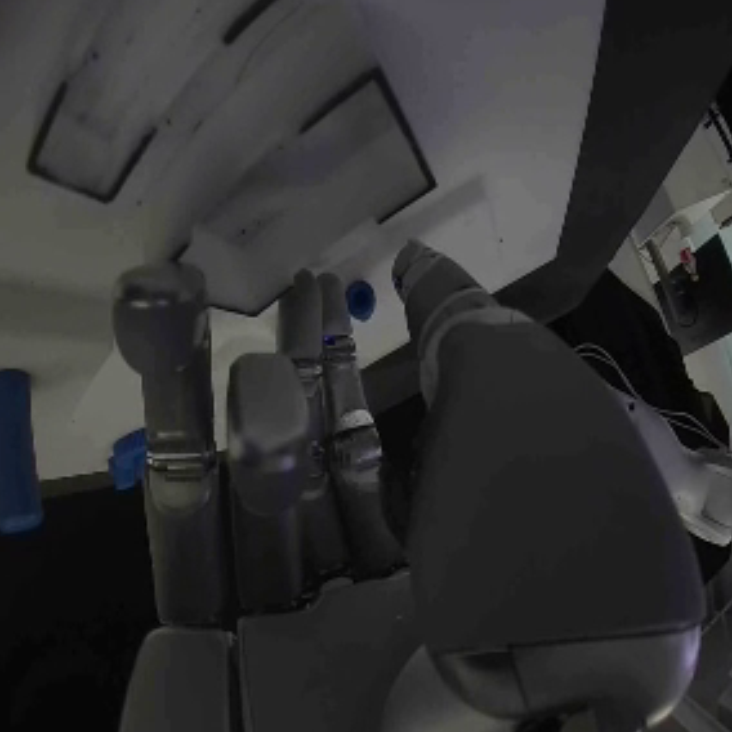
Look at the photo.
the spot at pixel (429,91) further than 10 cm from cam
No
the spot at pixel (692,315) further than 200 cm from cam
No
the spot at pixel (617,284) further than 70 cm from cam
Yes
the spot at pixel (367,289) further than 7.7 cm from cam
Yes
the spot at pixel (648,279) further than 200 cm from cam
No
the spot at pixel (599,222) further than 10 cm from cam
Yes
